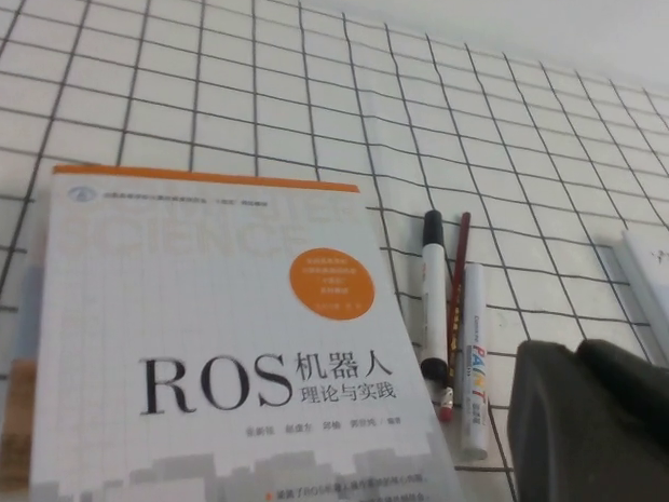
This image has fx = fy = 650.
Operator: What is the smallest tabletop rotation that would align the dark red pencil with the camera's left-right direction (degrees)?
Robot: 79 degrees
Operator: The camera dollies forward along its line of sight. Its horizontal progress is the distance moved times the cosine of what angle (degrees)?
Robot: 44 degrees
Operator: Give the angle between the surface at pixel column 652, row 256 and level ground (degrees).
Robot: 1 degree
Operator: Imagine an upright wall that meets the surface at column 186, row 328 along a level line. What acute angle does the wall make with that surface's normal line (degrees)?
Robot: 1 degree
